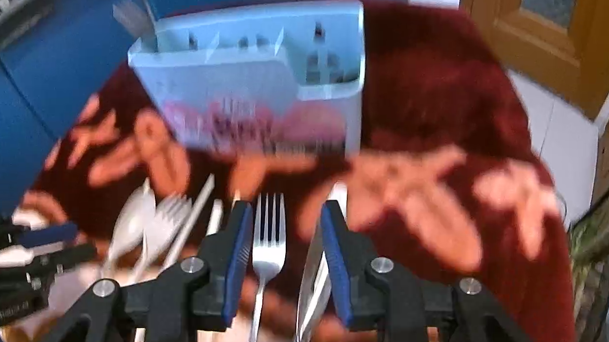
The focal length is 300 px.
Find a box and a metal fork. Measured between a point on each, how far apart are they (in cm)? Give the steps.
Box: at (254, 83), depth ≈ 20.9 cm
Metal fork: at (267, 234), depth ≈ 20.9 cm
Offset in the image plane ≈ 10.9 cm
Depth offset = 20.9 - 20.9 = 0.0 cm
Distance = √(offset in the image plane² + depth offset²) = √(10.9² + 0.0²) = 10.9 cm
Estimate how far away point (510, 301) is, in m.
0.136
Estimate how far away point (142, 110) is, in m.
0.368
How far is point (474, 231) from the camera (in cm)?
17.9
